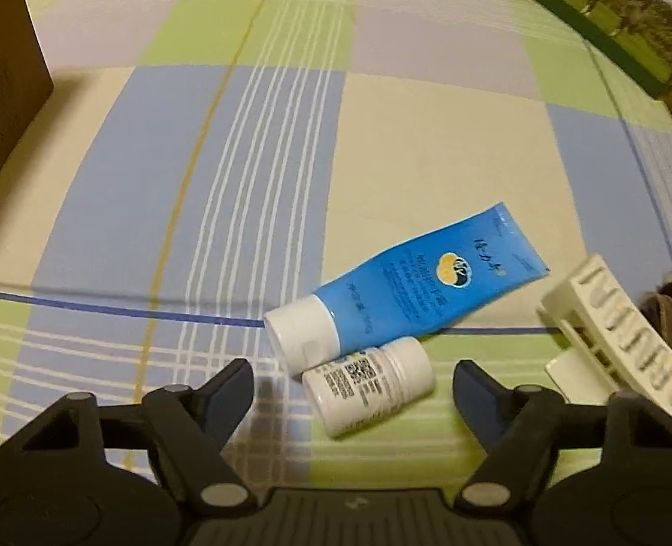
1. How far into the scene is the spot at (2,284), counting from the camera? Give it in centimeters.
About 18.2 cm
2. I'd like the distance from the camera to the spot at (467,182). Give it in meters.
About 0.234 m
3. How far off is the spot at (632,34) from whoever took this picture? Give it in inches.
About 11.2 in
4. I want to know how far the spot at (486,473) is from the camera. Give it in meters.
About 0.064 m
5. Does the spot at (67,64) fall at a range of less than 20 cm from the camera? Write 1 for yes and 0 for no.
0
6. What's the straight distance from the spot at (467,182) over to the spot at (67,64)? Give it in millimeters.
About 287 mm
